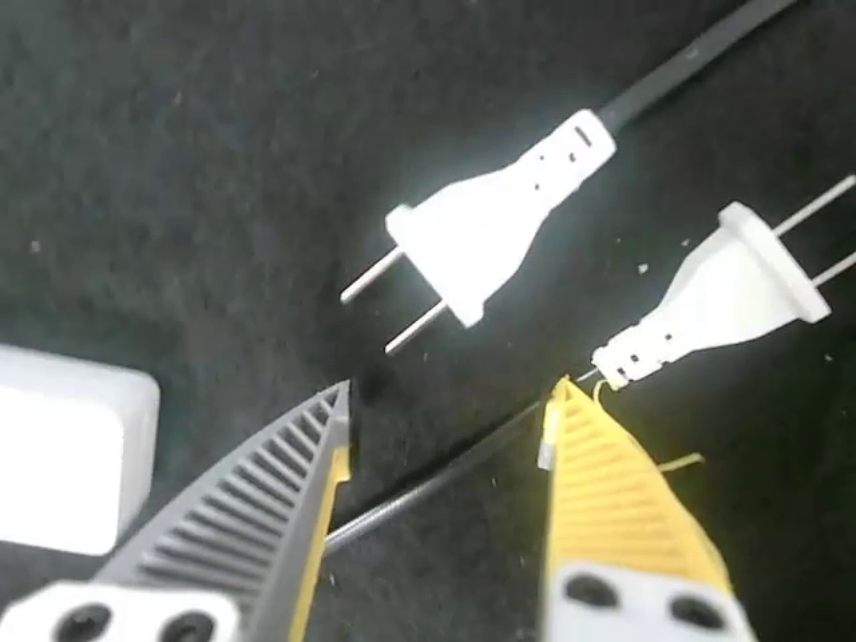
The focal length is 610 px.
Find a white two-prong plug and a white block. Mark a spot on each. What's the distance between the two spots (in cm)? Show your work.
White two-prong plug: at (741, 286), depth ≈ 9.9 cm
White block: at (78, 420), depth ≈ 9.5 cm
Offset in the image plane ≈ 10.8 cm
Depth offset = 9.9 - 9.5 = 0.4 cm
Straight-line distance = √(offset in the image plane² + depth offset²) = √(10.8² + 0.4²) = 10.8 cm
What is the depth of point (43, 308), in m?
0.109
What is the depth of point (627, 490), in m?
0.094
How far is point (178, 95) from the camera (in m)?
0.097
